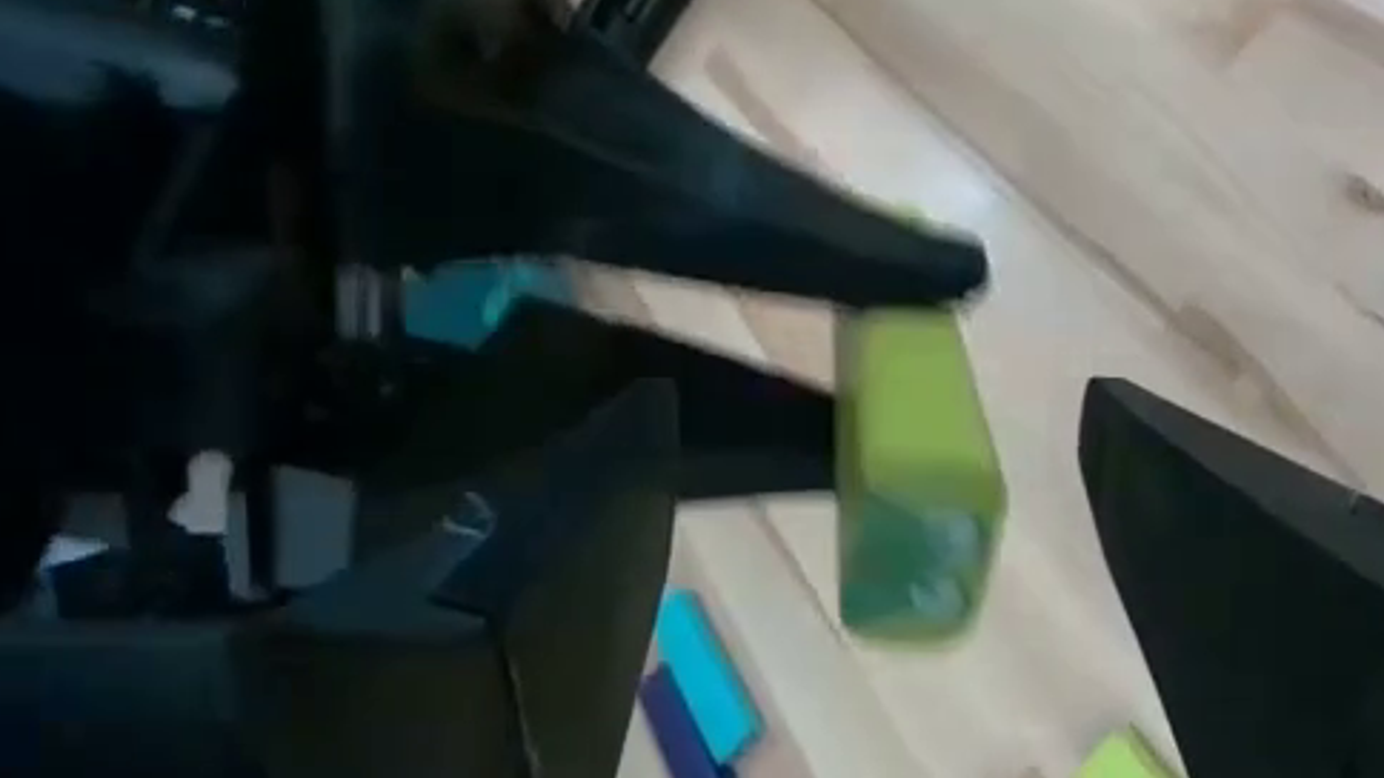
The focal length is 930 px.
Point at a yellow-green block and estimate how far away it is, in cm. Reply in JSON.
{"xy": [922, 493], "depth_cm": 9.3}
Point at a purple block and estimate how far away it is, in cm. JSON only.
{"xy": [667, 722], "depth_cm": 42.6}
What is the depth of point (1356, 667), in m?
0.064
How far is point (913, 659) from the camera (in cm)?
36.8
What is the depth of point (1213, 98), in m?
0.339
